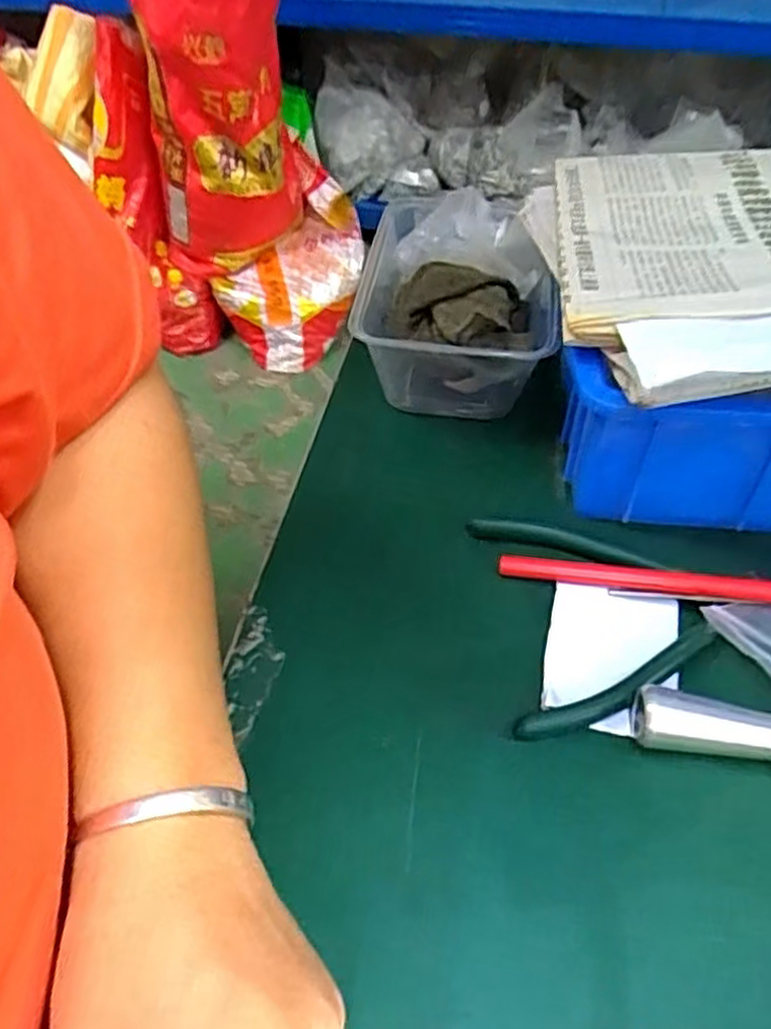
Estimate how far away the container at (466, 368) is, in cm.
45.5
